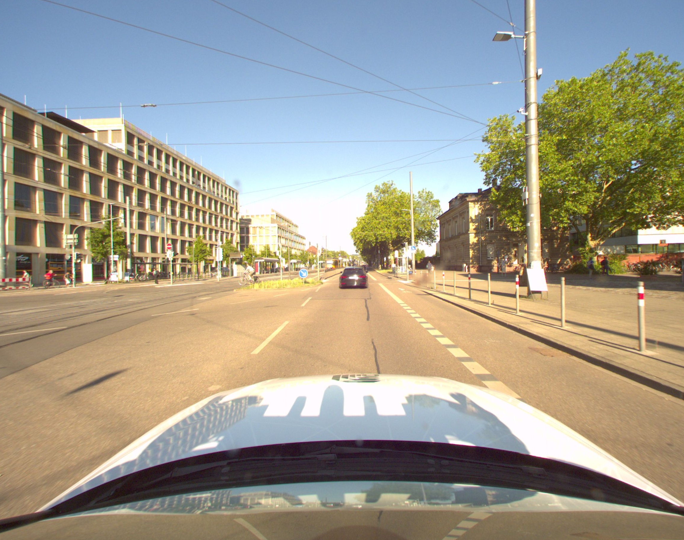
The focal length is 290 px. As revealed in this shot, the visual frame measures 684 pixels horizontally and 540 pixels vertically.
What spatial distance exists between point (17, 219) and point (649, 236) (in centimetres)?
9030

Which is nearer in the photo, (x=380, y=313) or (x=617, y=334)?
(x=617, y=334)

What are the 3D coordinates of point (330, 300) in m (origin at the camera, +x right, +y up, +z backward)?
(-0.47, -1.32, -12.93)

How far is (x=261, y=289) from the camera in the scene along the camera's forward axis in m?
18.2

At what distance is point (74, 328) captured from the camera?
769 cm

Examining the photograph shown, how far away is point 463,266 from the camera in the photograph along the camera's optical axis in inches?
1564

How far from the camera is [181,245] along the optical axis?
59941 millimetres

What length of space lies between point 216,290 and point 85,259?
108 feet

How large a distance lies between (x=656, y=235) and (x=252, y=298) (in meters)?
69.1

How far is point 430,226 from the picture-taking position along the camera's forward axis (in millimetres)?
59765

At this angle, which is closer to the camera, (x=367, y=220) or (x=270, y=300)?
(x=270, y=300)

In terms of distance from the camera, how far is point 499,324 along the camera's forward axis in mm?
7342

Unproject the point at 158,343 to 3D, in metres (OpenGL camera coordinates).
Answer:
(-3.75, -1.48, -6.09)

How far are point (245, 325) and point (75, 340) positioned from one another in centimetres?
341

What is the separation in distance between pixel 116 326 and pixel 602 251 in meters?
50.3

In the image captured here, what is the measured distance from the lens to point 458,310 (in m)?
9.36

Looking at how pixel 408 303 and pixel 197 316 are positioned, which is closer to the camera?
pixel 197 316

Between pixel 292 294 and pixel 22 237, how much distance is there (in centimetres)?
3665

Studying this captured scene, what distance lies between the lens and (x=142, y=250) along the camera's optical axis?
49.4 metres

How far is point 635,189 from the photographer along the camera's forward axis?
24.5m

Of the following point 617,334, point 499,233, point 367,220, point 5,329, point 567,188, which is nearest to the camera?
point 617,334

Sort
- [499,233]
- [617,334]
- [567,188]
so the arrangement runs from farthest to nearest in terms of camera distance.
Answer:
[499,233], [567,188], [617,334]

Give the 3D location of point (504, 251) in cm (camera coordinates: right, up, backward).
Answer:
(2162, 241, -3753)
